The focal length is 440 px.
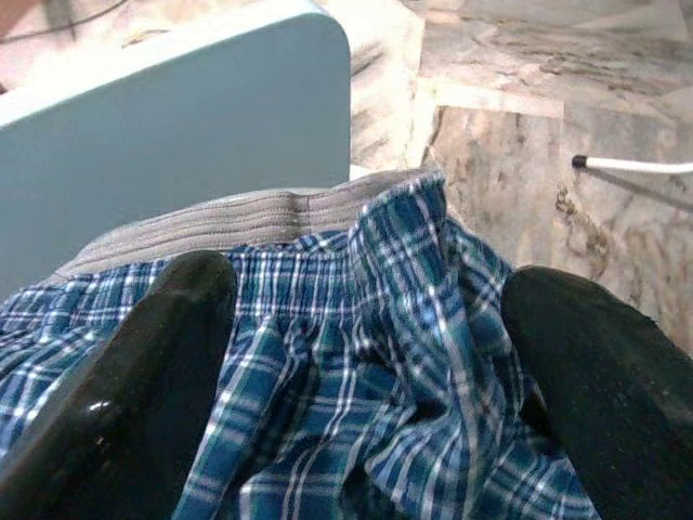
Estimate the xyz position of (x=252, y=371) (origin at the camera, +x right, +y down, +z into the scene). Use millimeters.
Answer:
(-28, 31, 126)

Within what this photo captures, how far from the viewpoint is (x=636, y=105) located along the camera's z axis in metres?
1.03

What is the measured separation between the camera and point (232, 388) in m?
0.12

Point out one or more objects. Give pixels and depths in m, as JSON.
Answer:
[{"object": "plaid cloth", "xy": [368, 432], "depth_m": 0.113}]

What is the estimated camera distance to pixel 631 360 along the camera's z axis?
6.4 cm

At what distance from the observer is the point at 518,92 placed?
105.0 cm

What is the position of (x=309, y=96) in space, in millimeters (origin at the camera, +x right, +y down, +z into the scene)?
(-29, -115, 304)

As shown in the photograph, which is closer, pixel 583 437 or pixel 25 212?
pixel 583 437

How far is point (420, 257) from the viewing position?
110 millimetres

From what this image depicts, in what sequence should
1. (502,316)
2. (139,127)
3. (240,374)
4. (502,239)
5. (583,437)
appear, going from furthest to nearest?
(502,239), (139,127), (240,374), (502,316), (583,437)

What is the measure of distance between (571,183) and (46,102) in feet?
3.15

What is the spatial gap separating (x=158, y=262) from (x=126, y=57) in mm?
131

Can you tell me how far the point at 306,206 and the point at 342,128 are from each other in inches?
5.60

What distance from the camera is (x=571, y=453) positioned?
0.08m

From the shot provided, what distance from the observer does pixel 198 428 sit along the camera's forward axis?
0.245 ft

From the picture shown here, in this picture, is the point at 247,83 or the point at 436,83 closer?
the point at 247,83

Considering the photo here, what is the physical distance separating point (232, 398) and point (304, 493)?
1.26 inches

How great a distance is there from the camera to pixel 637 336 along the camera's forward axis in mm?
67
